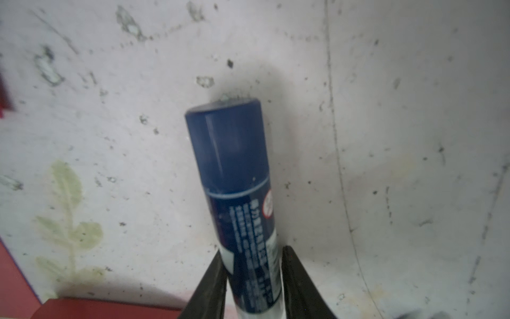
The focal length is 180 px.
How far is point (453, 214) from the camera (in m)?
0.09
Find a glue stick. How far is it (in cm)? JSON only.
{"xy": [234, 180], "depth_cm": 5.7}
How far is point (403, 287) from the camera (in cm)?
10.5
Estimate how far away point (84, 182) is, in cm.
8.7
